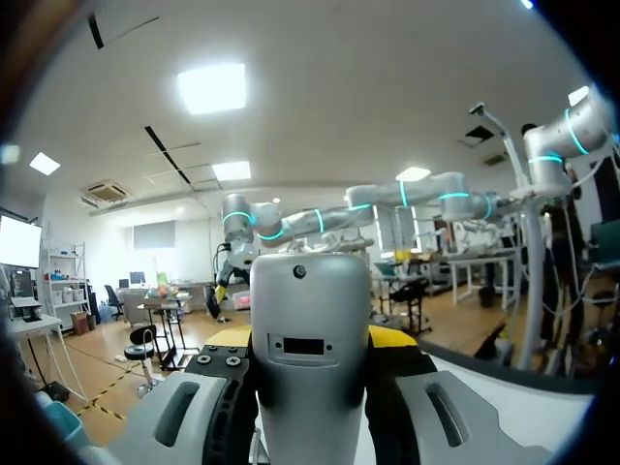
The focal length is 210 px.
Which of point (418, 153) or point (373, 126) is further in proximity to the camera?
point (418, 153)

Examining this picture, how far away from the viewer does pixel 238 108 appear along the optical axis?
1.701 meters

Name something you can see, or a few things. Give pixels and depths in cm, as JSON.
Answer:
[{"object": "probe", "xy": [308, 379], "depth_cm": 6.5}]

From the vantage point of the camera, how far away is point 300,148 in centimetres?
276.2

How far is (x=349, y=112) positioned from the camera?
6.645 ft

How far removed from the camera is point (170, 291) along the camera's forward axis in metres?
1.774

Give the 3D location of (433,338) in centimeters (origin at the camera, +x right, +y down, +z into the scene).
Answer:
(130.4, 108.9, 179.4)

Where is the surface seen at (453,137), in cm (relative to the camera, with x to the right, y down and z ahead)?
(218.9, -162.0, 238.6)

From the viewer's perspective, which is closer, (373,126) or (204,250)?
(373,126)

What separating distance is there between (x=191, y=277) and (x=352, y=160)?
4303 millimetres

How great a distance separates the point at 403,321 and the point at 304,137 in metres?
2.792

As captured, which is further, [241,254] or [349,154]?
[349,154]

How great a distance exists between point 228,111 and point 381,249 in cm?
421.5

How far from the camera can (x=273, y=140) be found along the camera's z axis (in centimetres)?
246.1

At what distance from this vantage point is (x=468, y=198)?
58.7cm

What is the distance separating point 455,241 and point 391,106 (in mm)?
4229

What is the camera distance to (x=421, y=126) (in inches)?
87.74

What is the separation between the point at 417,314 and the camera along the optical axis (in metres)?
2.397
